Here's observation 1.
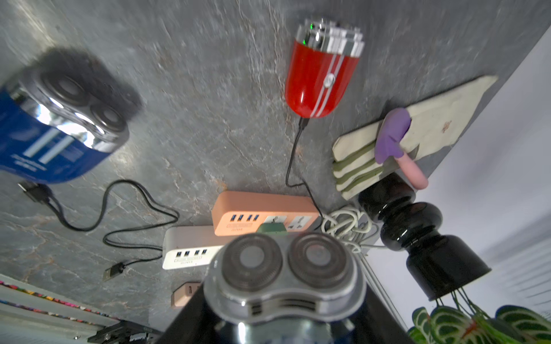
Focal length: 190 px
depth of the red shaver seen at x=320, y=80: 0.152 metres
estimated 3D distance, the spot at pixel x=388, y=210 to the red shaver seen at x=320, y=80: 0.275 metres
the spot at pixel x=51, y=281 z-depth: 0.241 metres
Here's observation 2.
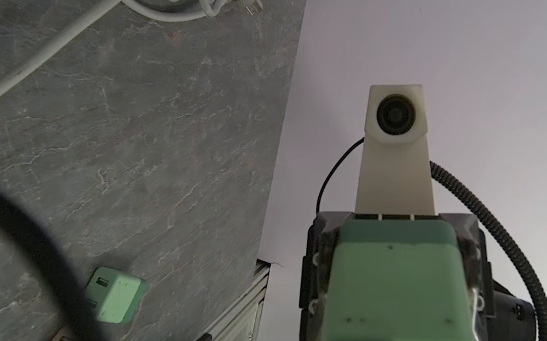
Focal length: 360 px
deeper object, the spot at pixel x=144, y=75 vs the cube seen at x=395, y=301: the spot at pixel x=144, y=75
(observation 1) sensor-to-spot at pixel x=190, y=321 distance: 0.062 metres
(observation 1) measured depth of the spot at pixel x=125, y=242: 0.242 metres
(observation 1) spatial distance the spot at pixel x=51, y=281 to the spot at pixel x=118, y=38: 0.302 metres
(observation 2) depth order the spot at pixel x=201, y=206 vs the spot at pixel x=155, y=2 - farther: the spot at pixel x=201, y=206
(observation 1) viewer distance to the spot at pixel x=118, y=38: 0.120 metres
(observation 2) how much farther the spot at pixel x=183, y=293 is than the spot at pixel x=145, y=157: 0.132 metres
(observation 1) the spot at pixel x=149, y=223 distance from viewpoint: 0.234 metres
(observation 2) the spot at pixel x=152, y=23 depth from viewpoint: 0.353 metres
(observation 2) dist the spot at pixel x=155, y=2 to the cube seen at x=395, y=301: 0.331 metres
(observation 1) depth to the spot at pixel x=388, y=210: 0.335 metres
